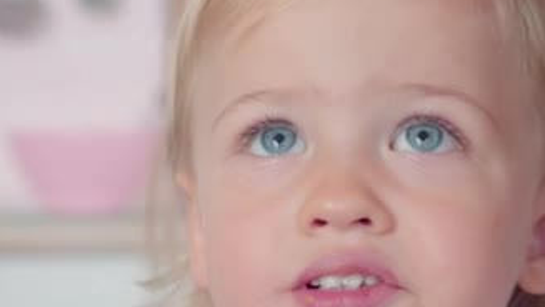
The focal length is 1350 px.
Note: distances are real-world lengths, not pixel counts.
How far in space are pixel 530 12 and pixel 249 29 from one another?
0.16 meters

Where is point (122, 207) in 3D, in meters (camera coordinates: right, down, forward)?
(-0.25, 0.09, 2.26)

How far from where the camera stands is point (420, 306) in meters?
0.72

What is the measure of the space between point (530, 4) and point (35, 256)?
52.3 inches

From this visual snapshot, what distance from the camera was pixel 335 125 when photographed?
745mm

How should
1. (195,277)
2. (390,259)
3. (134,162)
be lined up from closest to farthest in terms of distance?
(390,259) < (195,277) < (134,162)

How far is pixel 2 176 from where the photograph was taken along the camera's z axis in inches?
101

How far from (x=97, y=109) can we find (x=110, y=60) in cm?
10

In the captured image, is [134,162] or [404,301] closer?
[404,301]

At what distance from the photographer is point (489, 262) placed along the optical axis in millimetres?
739

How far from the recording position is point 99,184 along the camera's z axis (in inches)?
86.8

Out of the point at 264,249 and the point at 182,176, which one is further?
the point at 182,176

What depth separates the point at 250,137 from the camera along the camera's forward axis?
793 mm

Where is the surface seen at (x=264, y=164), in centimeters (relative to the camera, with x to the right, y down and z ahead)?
(0, 1, 78)

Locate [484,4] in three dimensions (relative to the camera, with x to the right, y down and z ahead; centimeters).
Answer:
(12, -8, 77)

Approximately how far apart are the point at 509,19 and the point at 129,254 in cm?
127

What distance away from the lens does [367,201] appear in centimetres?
72

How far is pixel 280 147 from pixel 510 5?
0.51 ft

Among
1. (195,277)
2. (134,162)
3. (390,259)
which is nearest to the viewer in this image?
(390,259)

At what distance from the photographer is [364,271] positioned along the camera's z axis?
715mm

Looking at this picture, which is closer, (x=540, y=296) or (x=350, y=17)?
(x=350, y=17)

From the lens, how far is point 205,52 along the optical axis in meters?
0.83

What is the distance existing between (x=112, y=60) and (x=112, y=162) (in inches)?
16.3
